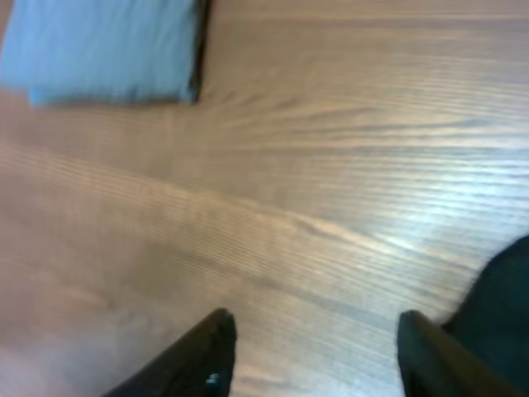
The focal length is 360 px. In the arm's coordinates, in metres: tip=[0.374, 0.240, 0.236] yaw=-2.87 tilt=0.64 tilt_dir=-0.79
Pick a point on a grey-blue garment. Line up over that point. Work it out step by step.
Grey-blue garment: pixel (94, 50)
Spot straight below the gripper: (407, 266)
Offset right in the picture ≈ -0.337 m
Offset up in the picture ≈ 0.237 m
Picture right, in the arm's axes = (cos(yaw), sin(yaw)) = (cos(-2.87), sin(-2.87)) = (-0.963, -0.268)
Picture up, in the arm's axes = (-sin(yaw), cos(yaw)) = (0.268, -0.963)
Move = offset right × picture right + offset up × picture up = -0.337 × (-0.963, -0.268) + 0.237 × (0.268, -0.963) = (0.388, -0.138) m
New position = tip + move = (0.374, 0.240) + (0.388, -0.138) = (0.762, 0.102) m
Length of the move = √(0.388² + (-0.138)²) = 0.412 m
Lined up before the move (within 0.02 m)? 0.412 ≥ 0.02, so no
